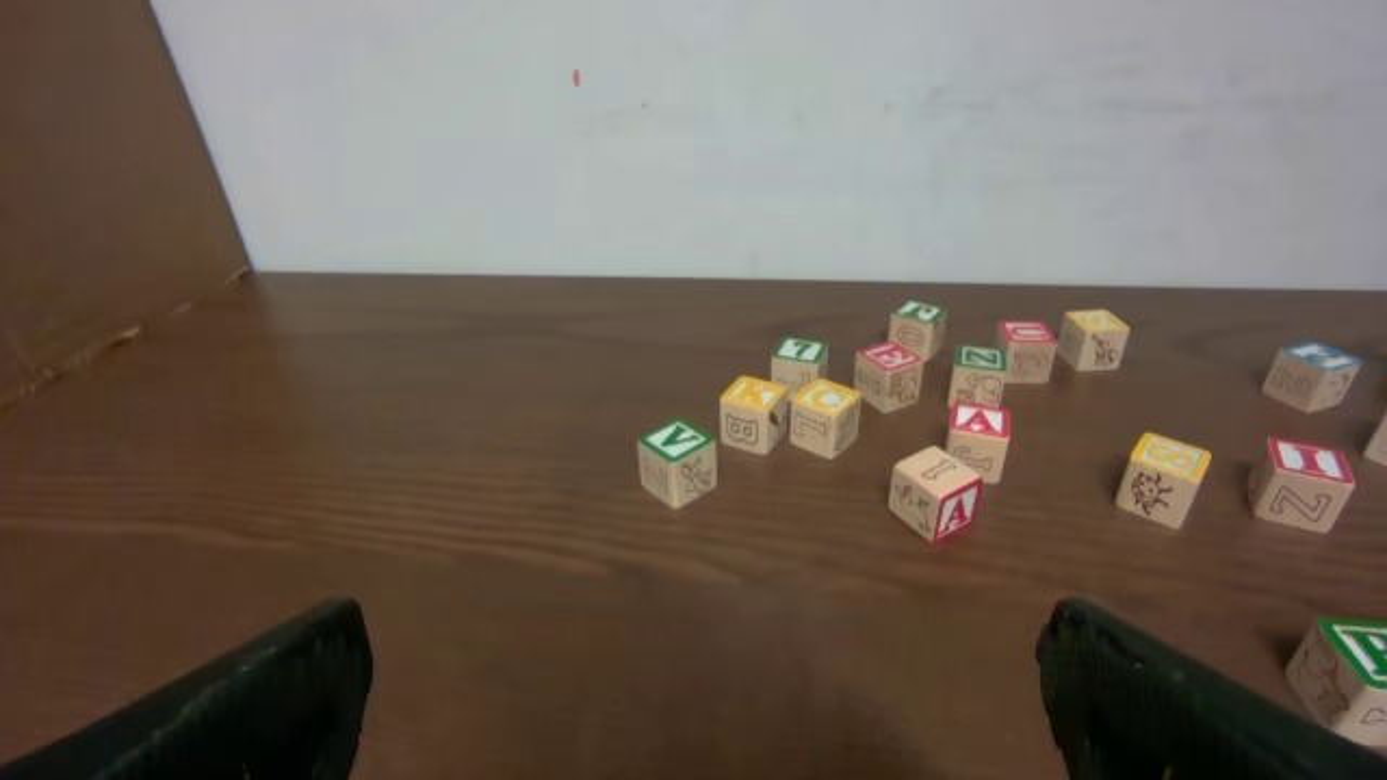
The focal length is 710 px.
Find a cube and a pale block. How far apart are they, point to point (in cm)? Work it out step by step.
Cube: pixel (1303, 477), depth ~ 32.2 cm
Pale block: pixel (937, 486), depth ~ 32.5 cm
Difference in the image plane ~ 17.0 cm
Depth difference = 32.5 - 32.2 = 0.3 cm
Distance = sqrt(difference in the image plane**2 + depth difference**2) = sqrt(17.0**2 + 0.3**2) = 17.0 cm
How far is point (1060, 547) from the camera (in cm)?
33.0
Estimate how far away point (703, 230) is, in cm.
60.5
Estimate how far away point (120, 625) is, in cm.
31.0
